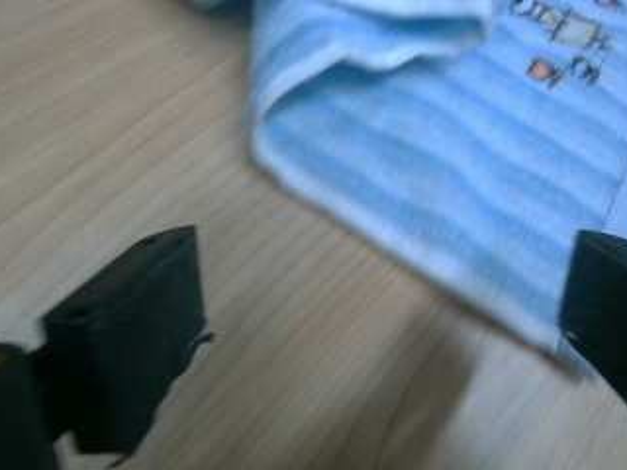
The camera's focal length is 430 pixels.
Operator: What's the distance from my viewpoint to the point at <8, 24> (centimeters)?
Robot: Around 14.8 centimetres.
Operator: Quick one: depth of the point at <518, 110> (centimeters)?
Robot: Around 15.0 centimetres.
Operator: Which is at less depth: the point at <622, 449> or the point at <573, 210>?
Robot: The point at <622, 449>.
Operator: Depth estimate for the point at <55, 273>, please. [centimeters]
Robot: Around 11.7 centimetres.
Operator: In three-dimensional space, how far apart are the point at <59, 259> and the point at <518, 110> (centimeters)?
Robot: Around 15.5 centimetres.
